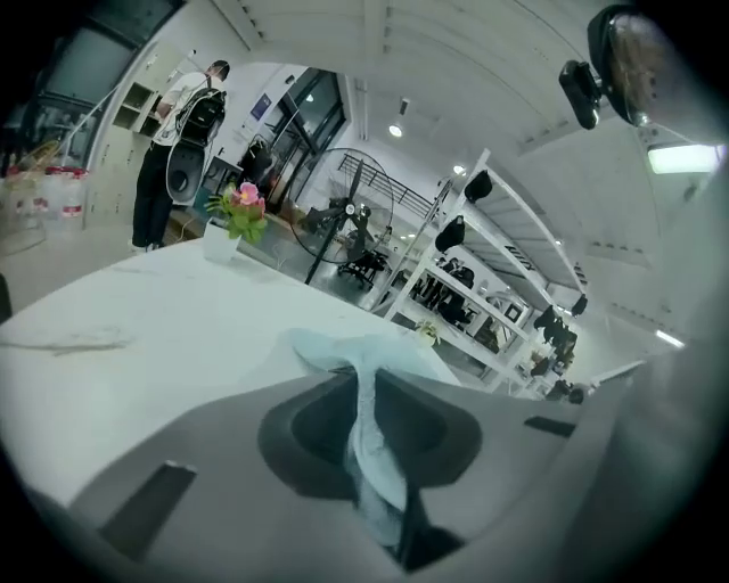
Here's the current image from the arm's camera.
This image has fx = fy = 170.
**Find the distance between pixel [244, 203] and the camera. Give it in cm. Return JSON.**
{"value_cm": 25.4}

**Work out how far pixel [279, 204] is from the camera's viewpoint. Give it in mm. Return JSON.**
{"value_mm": 4682}

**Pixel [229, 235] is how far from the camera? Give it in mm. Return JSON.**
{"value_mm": 258}

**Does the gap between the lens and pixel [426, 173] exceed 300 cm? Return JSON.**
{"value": true}

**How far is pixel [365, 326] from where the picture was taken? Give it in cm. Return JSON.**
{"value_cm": 41.0}

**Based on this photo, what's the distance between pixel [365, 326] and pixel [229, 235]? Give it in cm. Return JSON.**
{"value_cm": 34.5}

